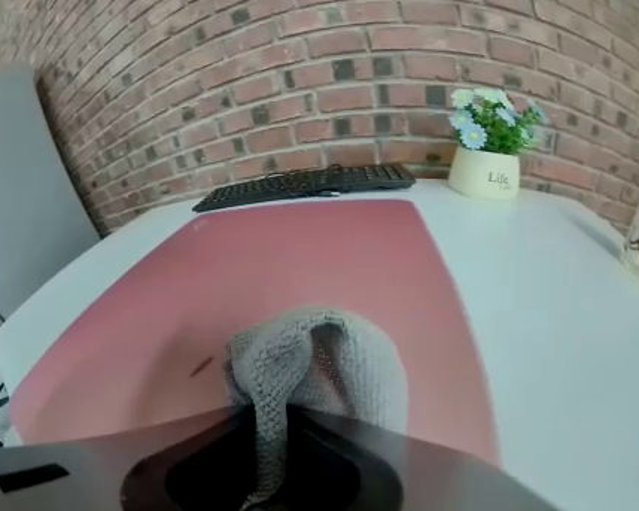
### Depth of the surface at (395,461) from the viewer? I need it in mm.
Approx. 49 mm

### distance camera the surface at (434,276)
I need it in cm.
Approx. 19.2 cm

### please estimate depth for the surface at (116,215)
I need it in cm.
Approx. 66.6 cm

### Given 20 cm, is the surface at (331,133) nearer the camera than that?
No

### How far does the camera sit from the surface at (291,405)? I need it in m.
Approx. 0.086 m

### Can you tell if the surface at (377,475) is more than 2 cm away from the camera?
Yes

